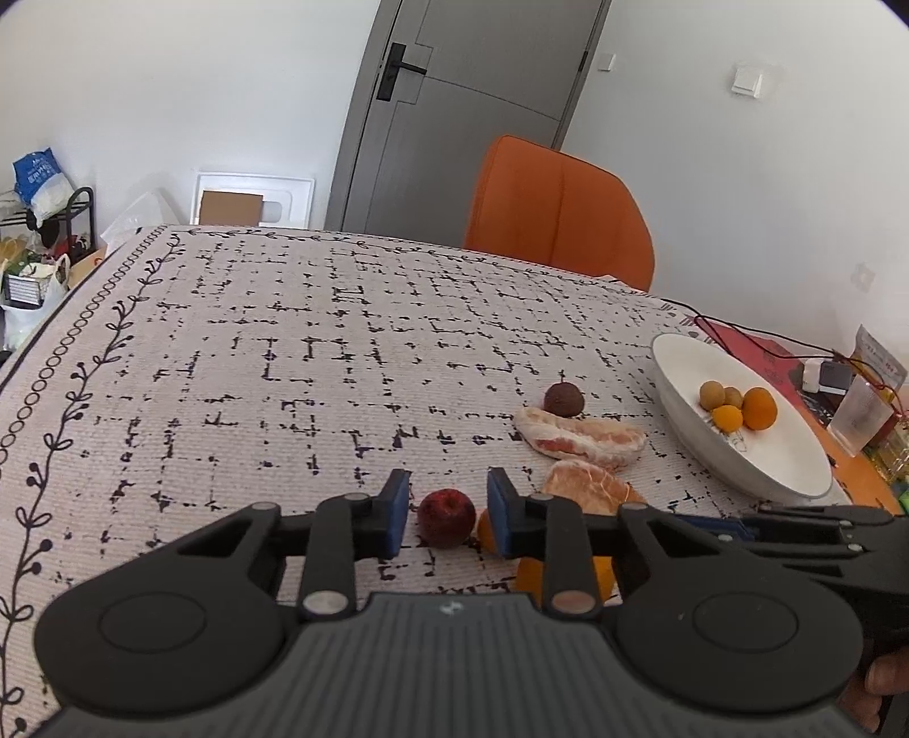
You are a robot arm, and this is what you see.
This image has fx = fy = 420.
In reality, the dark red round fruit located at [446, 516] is 2.4 centimetres wide.
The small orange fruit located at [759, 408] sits 31.1 centimetres from the camera.
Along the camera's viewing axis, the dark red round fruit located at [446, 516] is 16.0 centimetres out.
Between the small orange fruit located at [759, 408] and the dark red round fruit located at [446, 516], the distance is 32.3 centimetres.
